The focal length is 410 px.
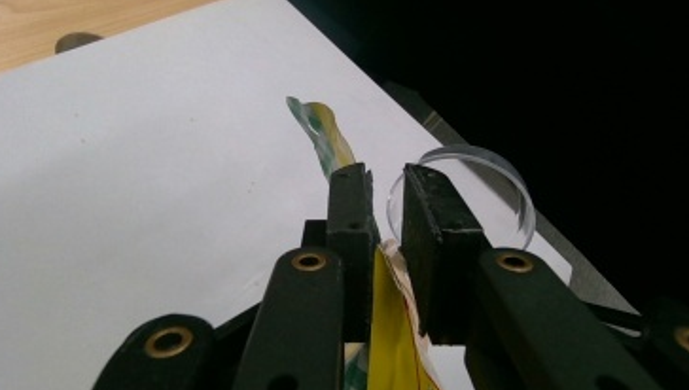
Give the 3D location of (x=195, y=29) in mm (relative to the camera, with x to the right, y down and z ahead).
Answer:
(-148, -165, 406)

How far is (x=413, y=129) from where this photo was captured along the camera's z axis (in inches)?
19.04

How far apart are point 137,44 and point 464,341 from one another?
1.271ft

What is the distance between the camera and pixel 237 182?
0.343 meters

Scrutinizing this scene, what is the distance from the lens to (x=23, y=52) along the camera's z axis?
336mm

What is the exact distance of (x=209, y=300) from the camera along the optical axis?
0.287m

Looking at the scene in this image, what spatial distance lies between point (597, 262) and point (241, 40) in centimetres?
132.0

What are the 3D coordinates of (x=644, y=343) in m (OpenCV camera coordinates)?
(0.046, 0.023, 0.062)

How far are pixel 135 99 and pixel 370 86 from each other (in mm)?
257

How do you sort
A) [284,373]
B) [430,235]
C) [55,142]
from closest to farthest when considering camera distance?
[284,373] < [430,235] < [55,142]

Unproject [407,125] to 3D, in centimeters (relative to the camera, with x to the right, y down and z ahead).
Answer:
(7.4, -8.1, 48.2)

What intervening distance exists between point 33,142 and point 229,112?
0.492 feet

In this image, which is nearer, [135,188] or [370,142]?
[135,188]

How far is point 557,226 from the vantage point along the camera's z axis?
126.4cm

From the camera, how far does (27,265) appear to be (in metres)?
0.248

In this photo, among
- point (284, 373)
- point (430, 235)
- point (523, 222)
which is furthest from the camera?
point (523, 222)

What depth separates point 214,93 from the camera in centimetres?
37.8

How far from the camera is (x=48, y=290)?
24.7 cm

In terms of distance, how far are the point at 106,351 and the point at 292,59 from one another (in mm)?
327

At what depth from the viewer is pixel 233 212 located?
12.94 inches

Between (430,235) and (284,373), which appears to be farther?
(430,235)

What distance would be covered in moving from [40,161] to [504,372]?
322 millimetres

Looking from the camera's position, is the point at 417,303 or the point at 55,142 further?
the point at 55,142
